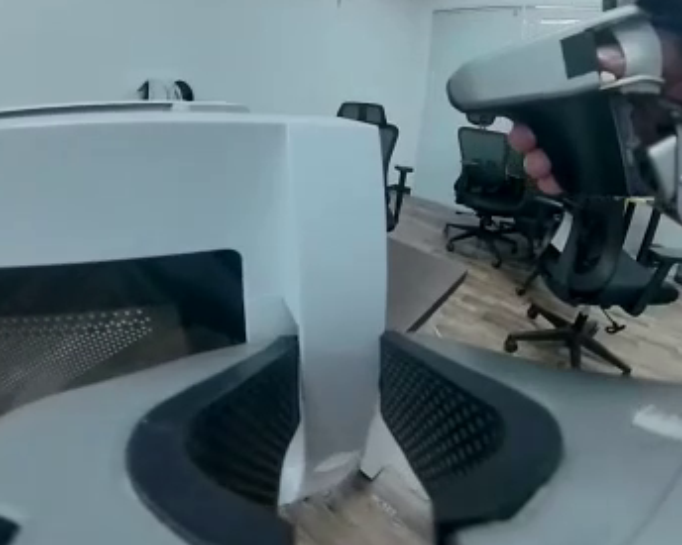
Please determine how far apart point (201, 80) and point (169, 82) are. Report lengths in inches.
approx. 10.3 inches
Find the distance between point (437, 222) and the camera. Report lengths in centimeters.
approx. 297.1 centimeters
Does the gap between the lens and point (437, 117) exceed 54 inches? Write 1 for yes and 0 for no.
1
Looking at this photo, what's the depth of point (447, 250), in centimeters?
approx. 240.1 centimeters
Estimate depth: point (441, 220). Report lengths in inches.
approx. 118.6 inches
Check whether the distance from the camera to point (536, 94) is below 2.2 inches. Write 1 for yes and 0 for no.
0
